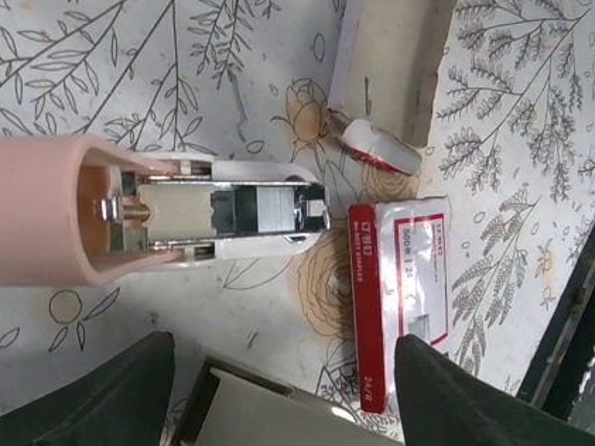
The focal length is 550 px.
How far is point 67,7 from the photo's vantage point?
13.7 centimetres

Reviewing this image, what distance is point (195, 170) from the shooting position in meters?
0.134

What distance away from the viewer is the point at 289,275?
171mm

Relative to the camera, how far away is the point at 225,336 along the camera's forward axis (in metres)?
0.159

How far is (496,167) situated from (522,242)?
0.116 feet

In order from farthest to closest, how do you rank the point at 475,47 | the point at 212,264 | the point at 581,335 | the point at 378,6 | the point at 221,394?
the point at 581,335
the point at 475,47
the point at 378,6
the point at 212,264
the point at 221,394

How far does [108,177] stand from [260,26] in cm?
10.0

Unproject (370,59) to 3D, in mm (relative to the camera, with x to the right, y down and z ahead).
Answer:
(24, -54, 188)

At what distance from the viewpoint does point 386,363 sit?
169mm

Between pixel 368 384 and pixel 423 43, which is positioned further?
pixel 423 43

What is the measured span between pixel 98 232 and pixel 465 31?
17.8cm

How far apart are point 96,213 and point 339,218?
110mm

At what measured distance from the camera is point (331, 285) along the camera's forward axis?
0.180 meters

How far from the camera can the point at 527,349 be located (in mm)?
237

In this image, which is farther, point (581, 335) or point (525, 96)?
point (581, 335)

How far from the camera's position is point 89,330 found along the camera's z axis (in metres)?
0.139

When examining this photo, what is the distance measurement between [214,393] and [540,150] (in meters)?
0.179

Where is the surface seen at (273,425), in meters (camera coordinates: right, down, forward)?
(-0.006, 0.049, 0.130)

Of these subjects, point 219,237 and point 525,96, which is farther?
point 525,96

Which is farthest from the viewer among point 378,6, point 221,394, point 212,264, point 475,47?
point 475,47

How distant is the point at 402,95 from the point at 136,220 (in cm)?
11.2

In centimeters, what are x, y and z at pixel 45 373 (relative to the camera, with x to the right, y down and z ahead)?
(-6.2, 3.7, 13.3)

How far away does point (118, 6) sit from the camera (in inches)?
5.67
